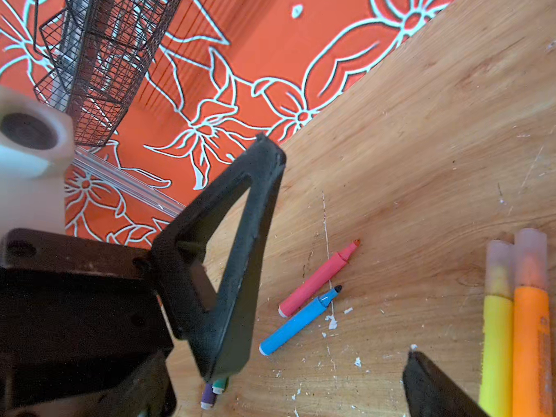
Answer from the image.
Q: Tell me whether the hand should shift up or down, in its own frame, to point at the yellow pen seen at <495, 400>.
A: down
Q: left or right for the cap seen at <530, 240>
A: right
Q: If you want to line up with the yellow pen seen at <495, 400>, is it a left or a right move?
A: right
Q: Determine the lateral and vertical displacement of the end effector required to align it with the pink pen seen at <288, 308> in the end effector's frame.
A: 0.5 cm right and 14.7 cm down
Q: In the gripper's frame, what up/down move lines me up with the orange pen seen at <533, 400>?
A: 5.6 cm down
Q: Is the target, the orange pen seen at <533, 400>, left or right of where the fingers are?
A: right
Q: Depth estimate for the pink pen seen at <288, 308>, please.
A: 31.3 cm
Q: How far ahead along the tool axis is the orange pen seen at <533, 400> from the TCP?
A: 2.0 cm
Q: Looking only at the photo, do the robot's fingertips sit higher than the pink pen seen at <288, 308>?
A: no
